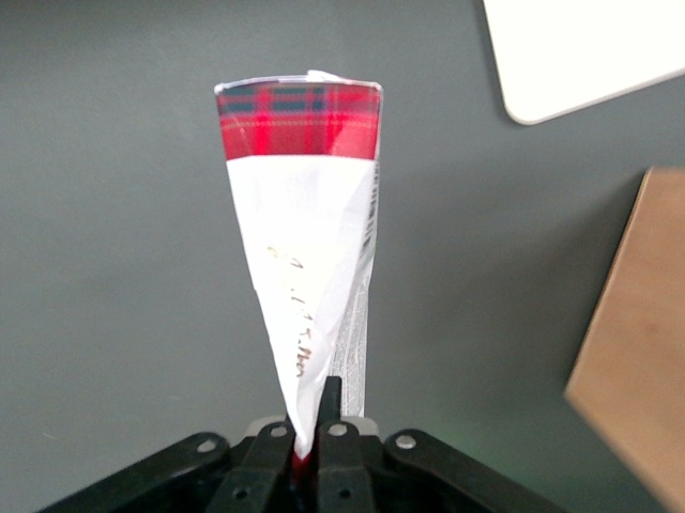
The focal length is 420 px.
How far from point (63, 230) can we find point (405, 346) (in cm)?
50.0

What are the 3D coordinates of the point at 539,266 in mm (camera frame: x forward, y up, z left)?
(591, -6, -277)

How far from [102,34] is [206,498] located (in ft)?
1.823

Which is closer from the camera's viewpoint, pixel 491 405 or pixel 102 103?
pixel 102 103

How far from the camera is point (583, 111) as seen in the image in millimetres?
527

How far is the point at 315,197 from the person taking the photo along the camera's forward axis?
114mm

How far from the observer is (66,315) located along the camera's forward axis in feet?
1.926

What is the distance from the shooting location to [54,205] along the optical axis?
1.770 feet

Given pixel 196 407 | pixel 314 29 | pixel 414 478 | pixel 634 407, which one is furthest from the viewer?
pixel 196 407

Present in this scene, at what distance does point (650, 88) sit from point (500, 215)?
237mm

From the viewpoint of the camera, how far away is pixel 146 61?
0.492 m

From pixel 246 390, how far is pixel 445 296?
0.333 m

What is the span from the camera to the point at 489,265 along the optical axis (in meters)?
0.587

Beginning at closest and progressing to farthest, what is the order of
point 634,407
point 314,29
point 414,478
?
1. point 414,478
2. point 314,29
3. point 634,407

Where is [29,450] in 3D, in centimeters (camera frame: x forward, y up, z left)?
(65.4, -29.8, 49.9)

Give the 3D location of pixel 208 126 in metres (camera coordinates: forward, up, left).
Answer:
(0.517, 0.170, 0.172)

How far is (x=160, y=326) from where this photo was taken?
1.960 feet

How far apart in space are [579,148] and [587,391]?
349 millimetres

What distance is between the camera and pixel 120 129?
0.514 meters

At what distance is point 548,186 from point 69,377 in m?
0.743

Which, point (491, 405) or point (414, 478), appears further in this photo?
point (491, 405)

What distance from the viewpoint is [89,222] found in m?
0.548

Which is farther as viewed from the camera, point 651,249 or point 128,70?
point 651,249
